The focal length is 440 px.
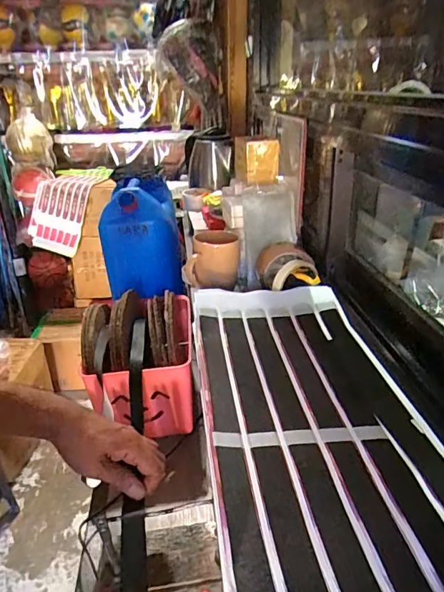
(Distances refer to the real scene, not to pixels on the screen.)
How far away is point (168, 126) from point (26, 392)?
2.288 m

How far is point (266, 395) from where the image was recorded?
1.562 ft

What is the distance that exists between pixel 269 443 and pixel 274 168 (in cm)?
55.3

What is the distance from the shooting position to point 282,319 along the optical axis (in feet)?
2.058

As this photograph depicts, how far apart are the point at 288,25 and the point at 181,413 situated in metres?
0.895

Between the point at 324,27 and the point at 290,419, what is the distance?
7.592 feet

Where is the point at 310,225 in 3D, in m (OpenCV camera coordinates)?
(0.163, -0.130, 0.821)

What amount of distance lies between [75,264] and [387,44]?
6.741 feet

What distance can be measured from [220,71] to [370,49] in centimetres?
121.4

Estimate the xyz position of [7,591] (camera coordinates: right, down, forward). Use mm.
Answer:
(-681, 941, 1351)

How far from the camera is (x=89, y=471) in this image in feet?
1.565

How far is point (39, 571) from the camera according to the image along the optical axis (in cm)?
141.4

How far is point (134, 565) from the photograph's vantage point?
1.630 feet

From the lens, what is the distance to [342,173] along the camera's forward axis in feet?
2.216

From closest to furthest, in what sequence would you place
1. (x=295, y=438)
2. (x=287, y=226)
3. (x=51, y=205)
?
(x=295, y=438) → (x=287, y=226) → (x=51, y=205)

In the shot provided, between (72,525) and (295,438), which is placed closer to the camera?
(295,438)

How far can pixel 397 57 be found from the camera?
7.830ft

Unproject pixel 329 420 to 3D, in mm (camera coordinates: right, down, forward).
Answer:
(109, 126, 442)

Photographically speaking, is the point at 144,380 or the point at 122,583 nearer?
the point at 122,583

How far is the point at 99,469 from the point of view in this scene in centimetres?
47.9

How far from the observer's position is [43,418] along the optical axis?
1.512ft

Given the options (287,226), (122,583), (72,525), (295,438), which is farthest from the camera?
(72,525)
